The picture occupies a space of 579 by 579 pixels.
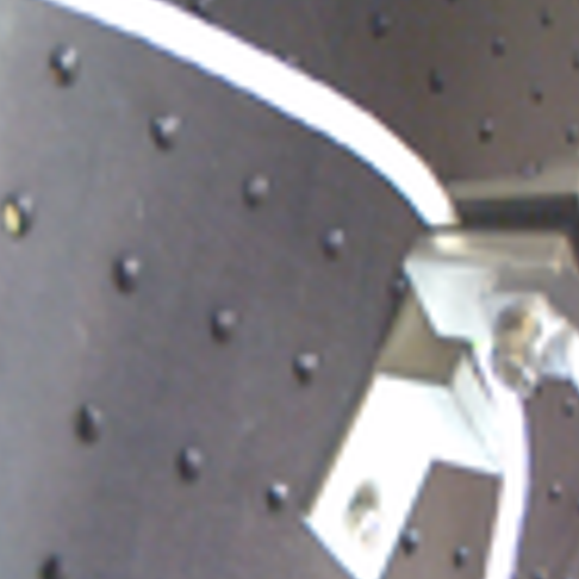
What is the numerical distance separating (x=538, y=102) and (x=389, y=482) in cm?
11.7

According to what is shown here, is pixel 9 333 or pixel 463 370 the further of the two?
pixel 463 370

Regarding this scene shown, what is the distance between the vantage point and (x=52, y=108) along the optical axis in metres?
0.123

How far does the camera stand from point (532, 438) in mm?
216

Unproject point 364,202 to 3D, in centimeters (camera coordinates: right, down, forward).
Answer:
(1.9, -1.7, 17.0)

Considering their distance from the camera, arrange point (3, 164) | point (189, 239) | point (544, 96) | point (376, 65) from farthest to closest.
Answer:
point (544, 96), point (376, 65), point (189, 239), point (3, 164)

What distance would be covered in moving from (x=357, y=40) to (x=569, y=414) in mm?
137

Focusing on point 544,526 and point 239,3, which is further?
point 544,526

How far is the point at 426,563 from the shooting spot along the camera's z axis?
185mm

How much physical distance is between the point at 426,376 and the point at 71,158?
89mm

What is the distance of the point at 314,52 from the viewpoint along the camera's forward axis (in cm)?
16.1

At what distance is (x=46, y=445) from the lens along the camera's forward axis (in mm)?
123

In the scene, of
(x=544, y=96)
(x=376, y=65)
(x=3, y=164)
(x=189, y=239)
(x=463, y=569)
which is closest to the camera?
(x=3, y=164)

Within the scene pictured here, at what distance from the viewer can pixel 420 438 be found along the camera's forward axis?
7.02 inches

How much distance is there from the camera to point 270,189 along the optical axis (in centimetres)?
15.4

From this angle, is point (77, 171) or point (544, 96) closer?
point (77, 171)

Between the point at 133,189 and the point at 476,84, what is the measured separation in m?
0.116

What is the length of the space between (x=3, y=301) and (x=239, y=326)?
53mm

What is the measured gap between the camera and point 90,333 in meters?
0.129

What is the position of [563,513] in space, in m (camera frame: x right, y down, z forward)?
(0.103, 0.064, 0.231)

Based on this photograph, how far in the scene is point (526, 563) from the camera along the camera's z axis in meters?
0.216

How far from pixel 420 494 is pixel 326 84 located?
0.294 feet

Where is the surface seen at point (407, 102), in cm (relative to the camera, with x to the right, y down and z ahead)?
(3.3, -3.9, 18.0)
